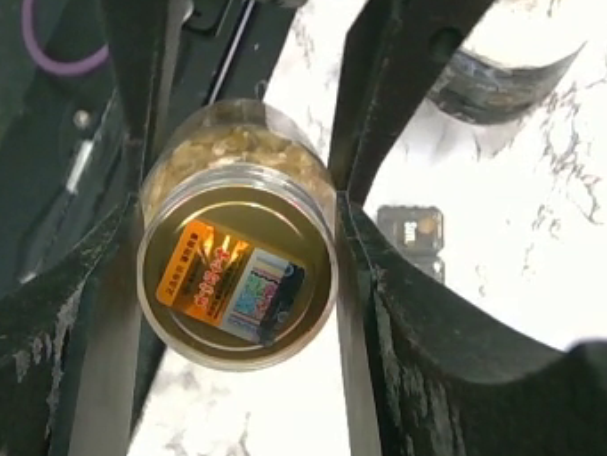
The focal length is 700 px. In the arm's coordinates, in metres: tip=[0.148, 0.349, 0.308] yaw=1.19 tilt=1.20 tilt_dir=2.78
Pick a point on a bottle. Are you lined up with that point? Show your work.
Bottle: pixel (239, 196)
Spot straight below the gripper: (241, 222)
Gap right in the picture ≈ 0.001 m
Gap up in the picture ≈ 0.002 m
Picture right, in the arm's axes = (cos(yaw), sin(yaw)) = (cos(1.19), sin(1.19)) = (0.372, 0.928)
Picture up, in the arm's axes = (-sin(yaw), cos(yaw)) = (-0.928, 0.372)
Move = gap right · picture right + gap up · picture up = 0.001 · (0.372, 0.928) + 0.002 · (-0.928, 0.372) = (-0.001, 0.002) m
New position = tip + move = (0.148, 0.349) + (-0.001, 0.002) = (0.147, 0.351) m
Length of the move = √((-0.001)² + 0.002²) = 0.002 m
Lined up (within 0.02 m)? 0.002 < 0.02, so yes
